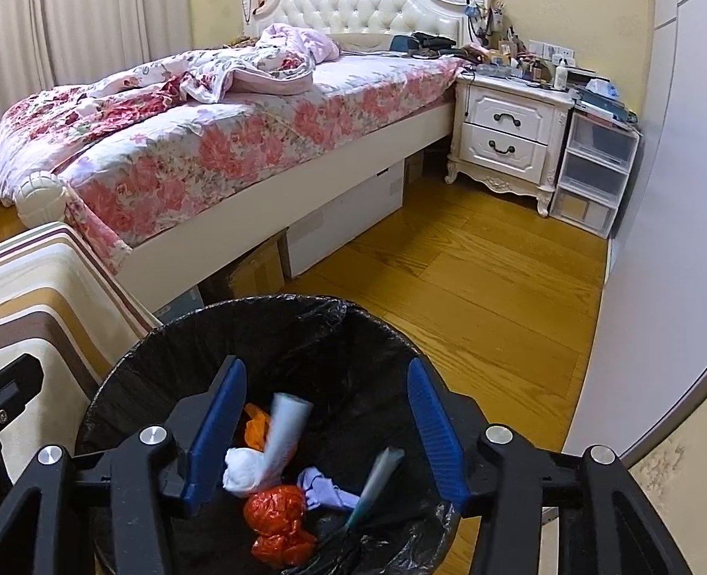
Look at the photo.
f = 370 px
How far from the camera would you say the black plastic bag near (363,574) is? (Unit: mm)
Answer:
167 mm
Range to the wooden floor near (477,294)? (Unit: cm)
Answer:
113.0 cm
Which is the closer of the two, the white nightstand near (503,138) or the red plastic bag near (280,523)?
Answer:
The red plastic bag
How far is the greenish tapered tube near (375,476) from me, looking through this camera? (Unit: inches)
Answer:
9.5 in
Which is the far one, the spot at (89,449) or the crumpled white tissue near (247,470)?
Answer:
The crumpled white tissue near (247,470)
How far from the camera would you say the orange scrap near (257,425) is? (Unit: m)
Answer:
0.322 m
